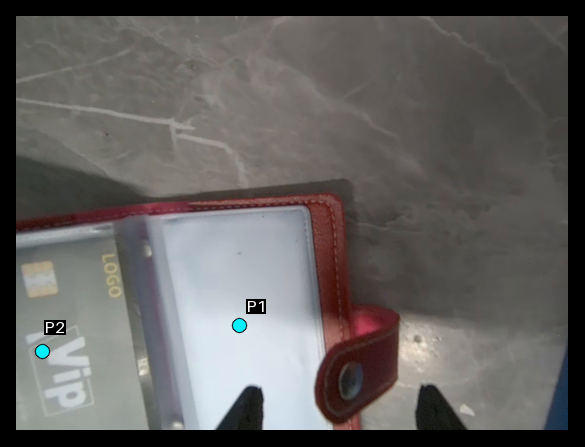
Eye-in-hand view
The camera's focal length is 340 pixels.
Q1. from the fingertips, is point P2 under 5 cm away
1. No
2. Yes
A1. 1. No

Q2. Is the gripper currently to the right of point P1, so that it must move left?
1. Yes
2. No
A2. 1. Yes

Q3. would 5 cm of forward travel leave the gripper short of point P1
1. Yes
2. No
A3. 2. No

